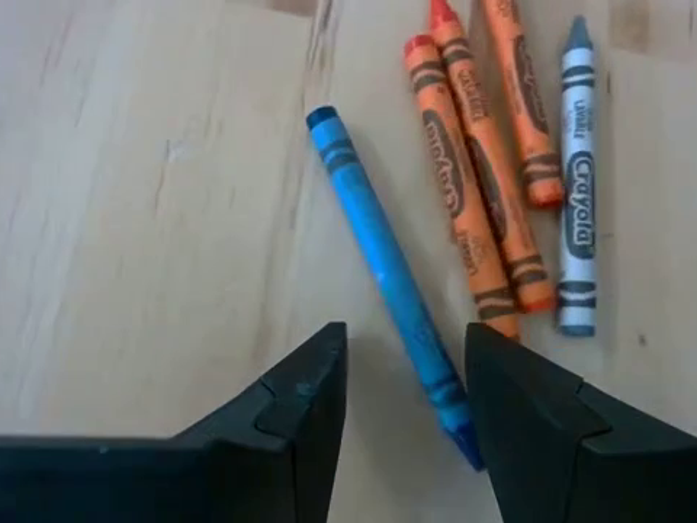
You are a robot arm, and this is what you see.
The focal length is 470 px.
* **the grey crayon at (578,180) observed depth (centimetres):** 12
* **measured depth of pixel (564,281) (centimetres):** 11
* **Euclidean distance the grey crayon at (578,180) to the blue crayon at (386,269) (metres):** 0.06
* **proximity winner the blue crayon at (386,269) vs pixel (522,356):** pixel (522,356)
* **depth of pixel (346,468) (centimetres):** 11
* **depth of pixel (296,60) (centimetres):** 12
